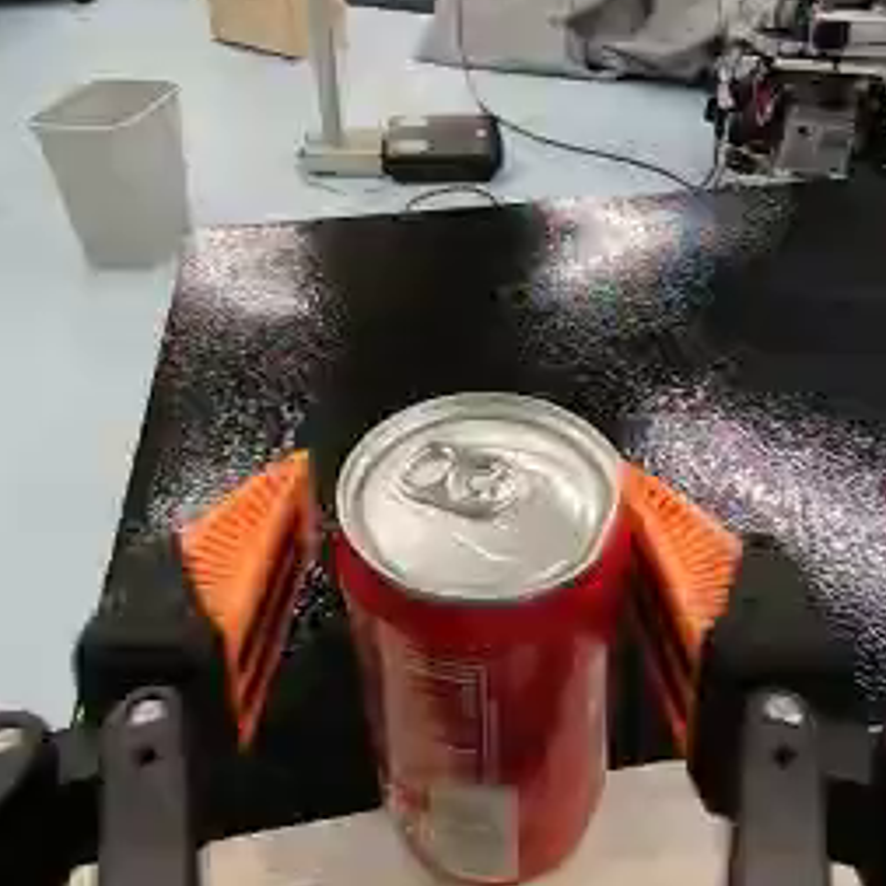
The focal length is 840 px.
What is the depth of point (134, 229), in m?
2.002
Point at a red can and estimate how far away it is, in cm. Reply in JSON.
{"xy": [478, 502], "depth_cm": 16.0}
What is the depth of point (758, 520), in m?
0.290
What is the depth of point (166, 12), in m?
4.214
